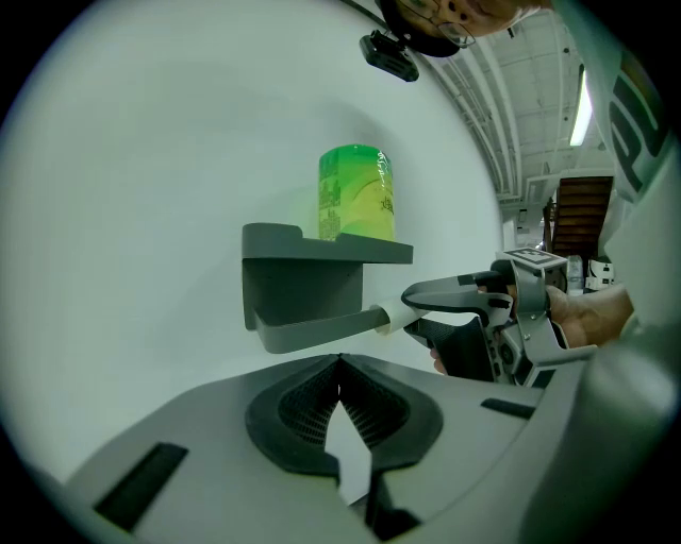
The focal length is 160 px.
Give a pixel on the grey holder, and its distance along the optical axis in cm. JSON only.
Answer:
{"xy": [310, 286], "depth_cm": 19.8}

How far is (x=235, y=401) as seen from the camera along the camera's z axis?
0.047 meters

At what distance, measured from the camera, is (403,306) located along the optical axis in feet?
0.547

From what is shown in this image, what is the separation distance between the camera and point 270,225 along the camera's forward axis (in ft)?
0.275

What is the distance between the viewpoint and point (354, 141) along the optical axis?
225mm

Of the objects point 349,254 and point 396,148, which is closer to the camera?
point 349,254

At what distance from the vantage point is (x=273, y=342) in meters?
0.099

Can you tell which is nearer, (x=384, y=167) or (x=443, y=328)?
(x=384, y=167)

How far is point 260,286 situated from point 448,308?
0.631 ft

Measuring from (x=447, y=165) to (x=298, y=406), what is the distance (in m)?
0.729

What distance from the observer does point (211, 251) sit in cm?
13.6

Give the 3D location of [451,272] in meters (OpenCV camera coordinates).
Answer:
(0.365, -0.002, 0.464)

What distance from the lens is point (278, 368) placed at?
0.079m

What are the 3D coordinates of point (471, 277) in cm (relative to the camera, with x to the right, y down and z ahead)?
(13.2, 0.5, 13.5)

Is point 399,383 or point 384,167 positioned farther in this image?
point 384,167

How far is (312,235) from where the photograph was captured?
0.197 meters

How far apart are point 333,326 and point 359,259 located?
5.6cm

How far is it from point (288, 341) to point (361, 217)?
113mm
